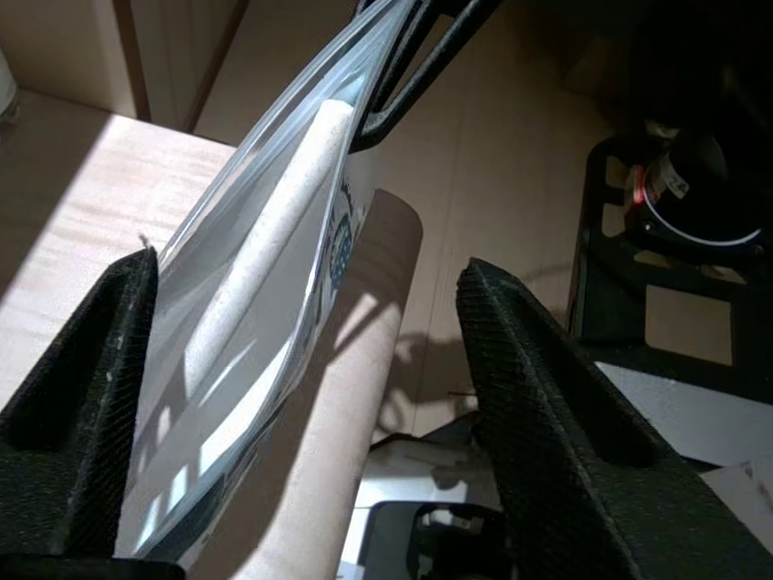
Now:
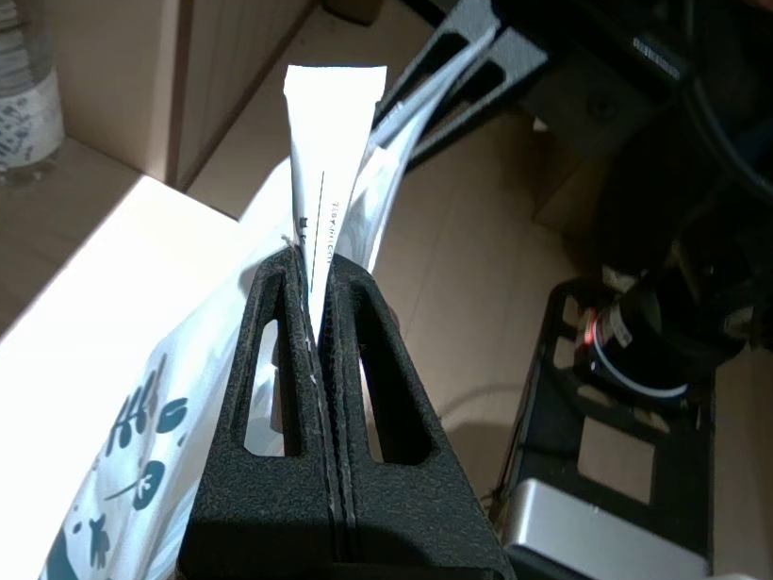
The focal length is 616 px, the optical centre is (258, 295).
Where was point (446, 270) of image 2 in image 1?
[474, 161]
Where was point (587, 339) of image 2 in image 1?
[637, 198]
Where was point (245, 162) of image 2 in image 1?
[245, 92]
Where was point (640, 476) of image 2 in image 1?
[718, 337]
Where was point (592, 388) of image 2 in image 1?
[649, 252]
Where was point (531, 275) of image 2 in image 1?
[566, 145]
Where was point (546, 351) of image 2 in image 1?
[591, 223]
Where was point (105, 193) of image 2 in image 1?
[74, 142]
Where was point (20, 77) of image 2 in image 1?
out of view
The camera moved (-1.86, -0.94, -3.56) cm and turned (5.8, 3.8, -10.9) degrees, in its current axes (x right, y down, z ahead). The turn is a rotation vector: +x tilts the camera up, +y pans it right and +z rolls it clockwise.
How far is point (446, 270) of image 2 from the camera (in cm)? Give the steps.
In image 1: (474, 161)
Lens distortion: small
Without the rotation = (474, 161) rotated by (-5.8, -3.8, 10.9) degrees = (442, 265)
Shift in y = 265 - 270 = -5 px, too small to triangulate
Depth ≈ 140.6 cm
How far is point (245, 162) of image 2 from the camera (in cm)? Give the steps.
In image 1: (245, 92)
Lens distortion: small
Without the rotation = (245, 92) rotated by (-5.8, -3.8, 10.9) degrees = (237, 156)
Shift in x = 237 - 245 = -8 px, too small to triangulate
Depth ≈ 156.0 cm
